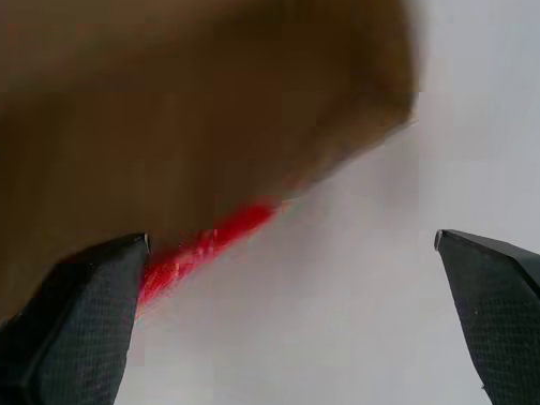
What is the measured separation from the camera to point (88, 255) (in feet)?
0.266

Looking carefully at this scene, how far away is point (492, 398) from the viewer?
0.258 ft

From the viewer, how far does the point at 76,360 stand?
0.210 ft

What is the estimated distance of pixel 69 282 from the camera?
6.9cm

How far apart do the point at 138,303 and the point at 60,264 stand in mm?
18

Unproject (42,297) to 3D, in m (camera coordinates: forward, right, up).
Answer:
(0.066, -0.036, -0.015)

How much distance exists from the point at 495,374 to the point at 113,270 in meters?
0.074

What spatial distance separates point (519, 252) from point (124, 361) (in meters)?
0.081

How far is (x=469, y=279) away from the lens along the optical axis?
89mm

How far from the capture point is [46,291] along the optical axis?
2.65 inches

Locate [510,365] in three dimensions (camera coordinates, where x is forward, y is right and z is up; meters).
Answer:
(0.072, 0.042, -0.029)

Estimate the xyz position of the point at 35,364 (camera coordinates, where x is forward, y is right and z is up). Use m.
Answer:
(0.055, -0.031, -0.021)

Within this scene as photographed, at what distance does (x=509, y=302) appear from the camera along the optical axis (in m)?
0.072

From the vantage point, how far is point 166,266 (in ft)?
0.293

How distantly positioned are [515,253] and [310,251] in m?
0.047

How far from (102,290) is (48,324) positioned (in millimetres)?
13

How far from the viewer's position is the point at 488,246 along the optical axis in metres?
0.082
